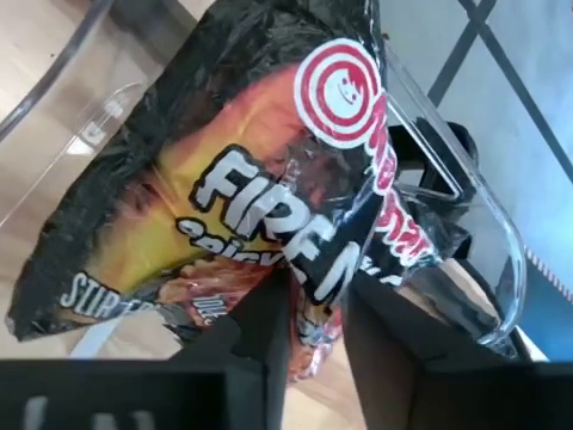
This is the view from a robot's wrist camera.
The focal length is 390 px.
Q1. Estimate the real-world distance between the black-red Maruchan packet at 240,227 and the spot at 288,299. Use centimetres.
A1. approx. 2.0 cm

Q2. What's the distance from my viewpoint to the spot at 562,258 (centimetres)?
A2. approx. 205.4 cm

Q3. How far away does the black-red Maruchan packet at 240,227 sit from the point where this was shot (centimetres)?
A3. approx. 9.3 cm

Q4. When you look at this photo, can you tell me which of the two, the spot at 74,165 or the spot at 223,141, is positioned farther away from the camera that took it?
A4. the spot at 74,165

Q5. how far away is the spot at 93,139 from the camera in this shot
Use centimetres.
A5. approx. 16.9 cm

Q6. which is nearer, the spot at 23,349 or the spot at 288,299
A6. the spot at 288,299

